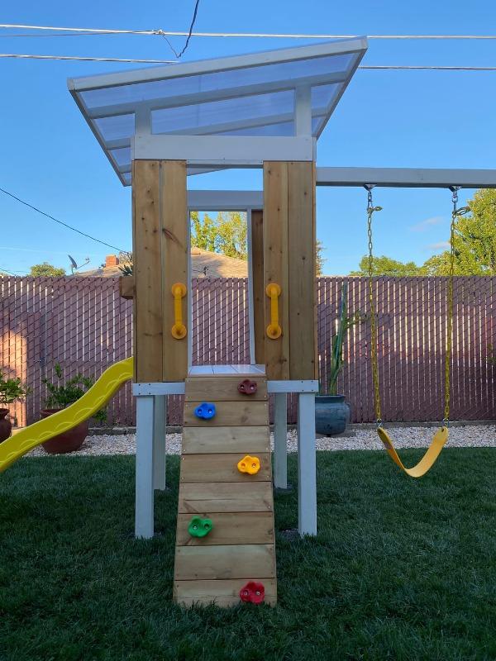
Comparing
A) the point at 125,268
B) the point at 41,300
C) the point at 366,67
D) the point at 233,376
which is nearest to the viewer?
the point at 233,376

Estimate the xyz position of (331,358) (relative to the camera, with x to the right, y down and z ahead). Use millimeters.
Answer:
(1157, 386, 8125)

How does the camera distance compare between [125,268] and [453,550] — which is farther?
[125,268]

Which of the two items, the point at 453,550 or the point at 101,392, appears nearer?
the point at 453,550

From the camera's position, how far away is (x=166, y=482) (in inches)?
198

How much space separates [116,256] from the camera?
30.8 meters

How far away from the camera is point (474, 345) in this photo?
336 inches

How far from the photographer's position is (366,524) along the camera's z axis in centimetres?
366

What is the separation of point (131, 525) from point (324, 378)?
486cm

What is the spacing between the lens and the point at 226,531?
8.97ft

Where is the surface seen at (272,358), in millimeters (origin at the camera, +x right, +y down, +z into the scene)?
(148, 168, 3547)

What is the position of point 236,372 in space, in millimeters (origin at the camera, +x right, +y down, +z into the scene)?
(-75, 280, 3918)

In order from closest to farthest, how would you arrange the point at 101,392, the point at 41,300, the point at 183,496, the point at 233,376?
1. the point at 183,496
2. the point at 233,376
3. the point at 101,392
4. the point at 41,300

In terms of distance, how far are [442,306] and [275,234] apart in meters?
5.69

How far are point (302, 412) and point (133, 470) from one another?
238cm

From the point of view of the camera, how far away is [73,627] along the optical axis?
231 centimetres

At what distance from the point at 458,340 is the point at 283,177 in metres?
5.85

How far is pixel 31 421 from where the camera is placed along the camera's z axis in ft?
25.7

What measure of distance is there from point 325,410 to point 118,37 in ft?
30.0

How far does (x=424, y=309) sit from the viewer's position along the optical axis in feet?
28.0

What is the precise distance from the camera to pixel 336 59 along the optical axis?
349 cm

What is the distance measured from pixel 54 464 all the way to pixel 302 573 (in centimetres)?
355

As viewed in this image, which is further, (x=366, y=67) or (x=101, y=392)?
(x=366, y=67)
